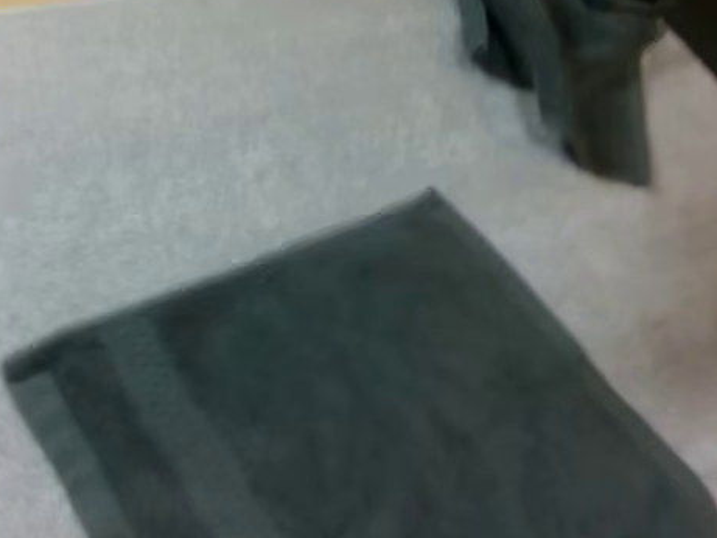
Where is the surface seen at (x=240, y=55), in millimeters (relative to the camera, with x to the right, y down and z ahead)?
(-74, -134, 606)

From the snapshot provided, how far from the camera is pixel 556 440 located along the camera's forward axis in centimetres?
49.8

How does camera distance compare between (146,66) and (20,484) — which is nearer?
(20,484)

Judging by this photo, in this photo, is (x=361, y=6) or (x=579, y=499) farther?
(x=361, y=6)

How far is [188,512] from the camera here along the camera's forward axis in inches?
16.93

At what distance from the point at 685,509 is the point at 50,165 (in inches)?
15.19

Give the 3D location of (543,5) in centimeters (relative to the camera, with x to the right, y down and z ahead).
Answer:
(13.0, -18.5, 67.2)

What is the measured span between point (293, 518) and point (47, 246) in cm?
18.8

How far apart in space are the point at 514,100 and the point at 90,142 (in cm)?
28.0

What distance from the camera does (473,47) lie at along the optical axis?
0.665 meters

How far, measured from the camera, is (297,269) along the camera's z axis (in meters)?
0.522

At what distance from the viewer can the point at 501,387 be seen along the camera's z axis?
509 mm

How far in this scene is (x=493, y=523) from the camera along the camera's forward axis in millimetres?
462

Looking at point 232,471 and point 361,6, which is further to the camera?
point 361,6

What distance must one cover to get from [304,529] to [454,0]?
419 millimetres

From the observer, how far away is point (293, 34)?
2.064 ft

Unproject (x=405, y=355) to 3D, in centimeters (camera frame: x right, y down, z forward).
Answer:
(2.5, 4.6, 50.7)

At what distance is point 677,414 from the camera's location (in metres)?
0.530

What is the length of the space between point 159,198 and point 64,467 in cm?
16.3

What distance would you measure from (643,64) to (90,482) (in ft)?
1.646

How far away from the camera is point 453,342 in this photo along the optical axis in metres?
0.519
